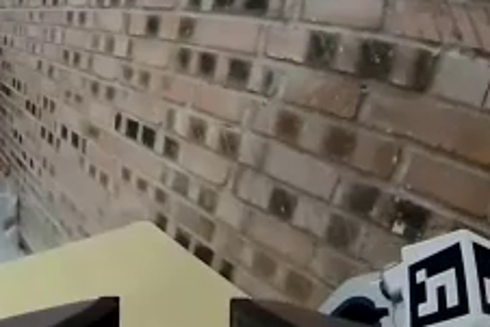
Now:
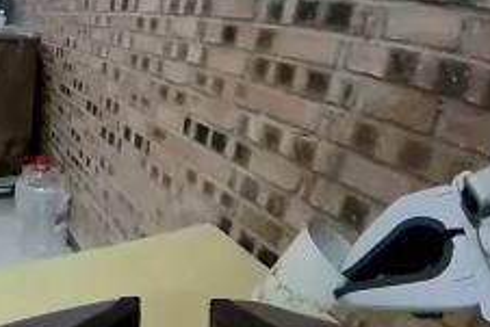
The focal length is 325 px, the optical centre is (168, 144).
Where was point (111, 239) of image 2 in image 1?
[59, 240]
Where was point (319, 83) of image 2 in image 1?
[241, 71]
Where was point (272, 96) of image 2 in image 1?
[196, 87]
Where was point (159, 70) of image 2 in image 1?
[89, 65]
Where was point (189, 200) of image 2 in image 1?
[127, 197]
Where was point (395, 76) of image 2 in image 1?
[316, 60]
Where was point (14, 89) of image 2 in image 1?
out of view
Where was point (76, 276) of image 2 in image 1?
[3, 286]
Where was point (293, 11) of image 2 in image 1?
out of view
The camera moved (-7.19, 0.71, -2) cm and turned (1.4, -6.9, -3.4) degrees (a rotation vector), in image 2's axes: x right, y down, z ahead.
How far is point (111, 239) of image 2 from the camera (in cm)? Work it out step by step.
Same point in image 1: (59, 240)
Lens distortion: too large to triangulate
Depth ~ 126.9 cm
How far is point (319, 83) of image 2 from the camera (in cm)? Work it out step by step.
Same point in image 1: (241, 71)
Lens distortion: too large to triangulate
Depth ~ 52.2 cm
